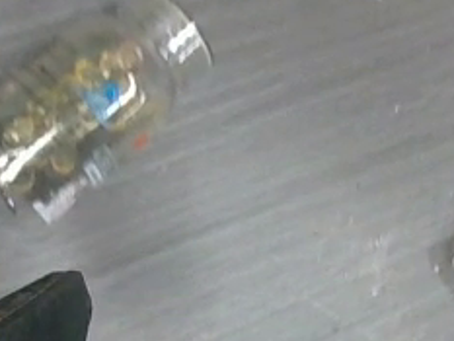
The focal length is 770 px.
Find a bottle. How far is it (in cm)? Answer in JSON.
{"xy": [73, 113], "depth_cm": 25.8}
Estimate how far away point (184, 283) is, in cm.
32.1
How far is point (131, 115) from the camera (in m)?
0.273
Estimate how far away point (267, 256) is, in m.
0.334
